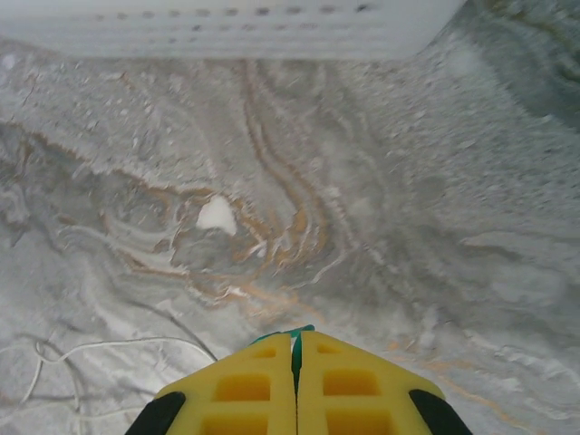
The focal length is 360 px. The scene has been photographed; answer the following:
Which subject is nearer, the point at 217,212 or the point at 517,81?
the point at 517,81

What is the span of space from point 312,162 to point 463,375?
106mm

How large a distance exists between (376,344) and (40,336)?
18.2cm

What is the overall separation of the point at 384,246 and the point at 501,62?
0.088m

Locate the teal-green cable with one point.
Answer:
(295, 348)

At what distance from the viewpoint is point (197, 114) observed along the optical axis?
17.9 cm

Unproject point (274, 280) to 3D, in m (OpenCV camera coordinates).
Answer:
(-0.008, 0.028, 0.160)

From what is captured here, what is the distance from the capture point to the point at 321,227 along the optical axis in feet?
0.513

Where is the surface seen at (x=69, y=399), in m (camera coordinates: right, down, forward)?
(-0.118, 0.096, 0.186)

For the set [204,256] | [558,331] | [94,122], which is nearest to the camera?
[558,331]

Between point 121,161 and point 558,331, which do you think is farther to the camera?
point 121,161

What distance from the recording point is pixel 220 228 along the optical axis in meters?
0.170

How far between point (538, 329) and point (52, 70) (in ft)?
0.920

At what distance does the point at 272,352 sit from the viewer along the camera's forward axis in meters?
0.082

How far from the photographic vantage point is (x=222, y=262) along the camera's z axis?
0.168 metres

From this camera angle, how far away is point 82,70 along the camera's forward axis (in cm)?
20.3

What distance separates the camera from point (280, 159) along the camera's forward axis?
0.165 meters

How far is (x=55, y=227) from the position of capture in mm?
199
